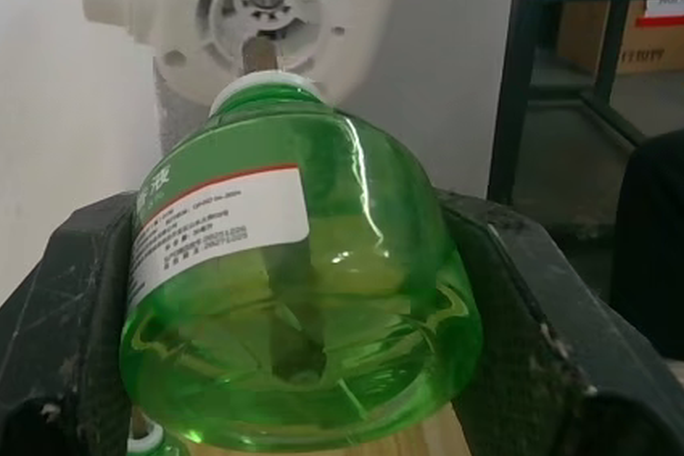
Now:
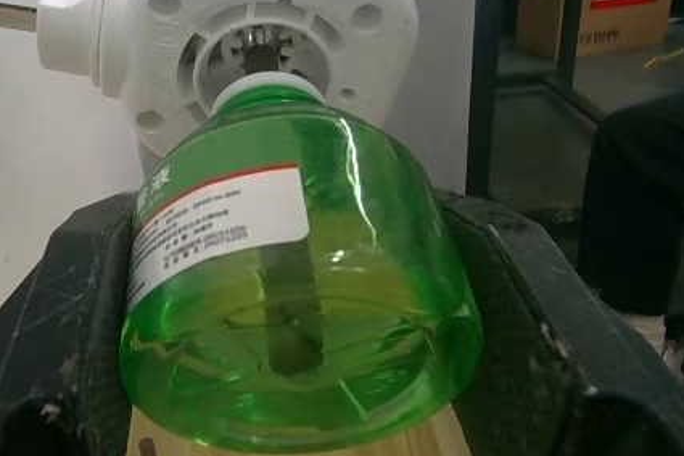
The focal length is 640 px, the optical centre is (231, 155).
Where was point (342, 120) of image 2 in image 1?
moved
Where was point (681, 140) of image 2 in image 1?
out of view
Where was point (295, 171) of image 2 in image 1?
moved
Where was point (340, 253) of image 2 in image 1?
moved
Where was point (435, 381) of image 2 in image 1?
on the gripper
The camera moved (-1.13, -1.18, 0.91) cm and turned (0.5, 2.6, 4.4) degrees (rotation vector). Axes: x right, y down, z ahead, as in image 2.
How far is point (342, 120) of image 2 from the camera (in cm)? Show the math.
Match in image 1: it moved, so can't triangulate
Depth ≈ 7.7 cm
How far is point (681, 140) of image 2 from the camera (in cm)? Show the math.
Match in image 1: out of view, so can't triangulate
Depth ≈ 90.1 cm
